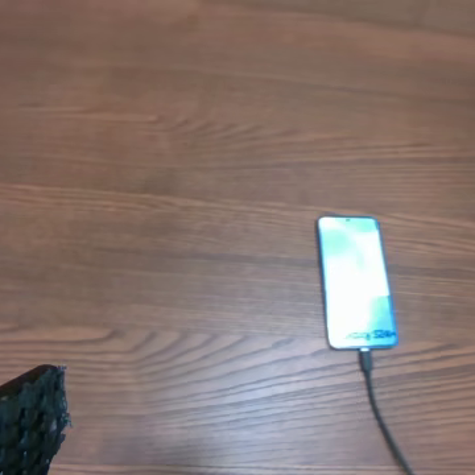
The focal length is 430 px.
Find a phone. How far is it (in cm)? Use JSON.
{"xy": [355, 279], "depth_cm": 48.5}
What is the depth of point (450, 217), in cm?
55.3
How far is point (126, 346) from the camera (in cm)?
42.4
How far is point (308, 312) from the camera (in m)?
0.467
